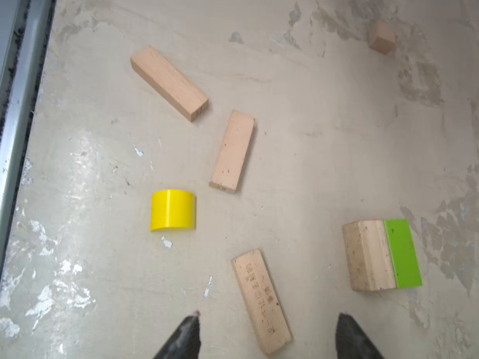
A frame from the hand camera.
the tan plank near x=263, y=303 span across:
27 mm
